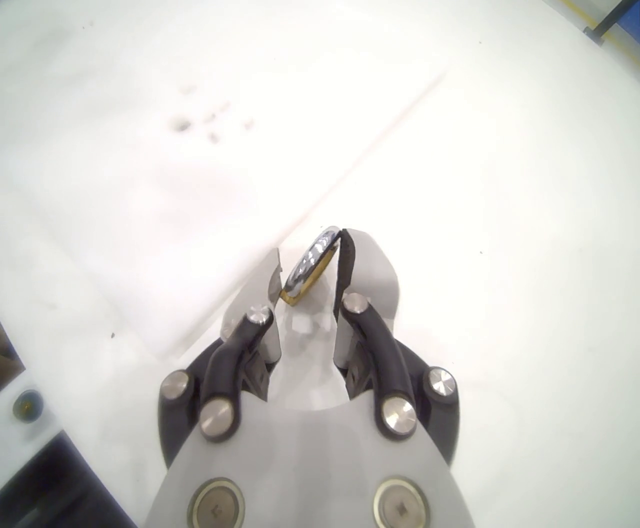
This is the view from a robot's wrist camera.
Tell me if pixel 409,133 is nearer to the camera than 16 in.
Yes
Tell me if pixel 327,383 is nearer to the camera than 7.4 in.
Yes
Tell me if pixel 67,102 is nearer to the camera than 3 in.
No
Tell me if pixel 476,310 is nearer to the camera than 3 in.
No
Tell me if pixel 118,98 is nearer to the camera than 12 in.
Yes
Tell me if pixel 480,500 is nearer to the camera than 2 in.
No
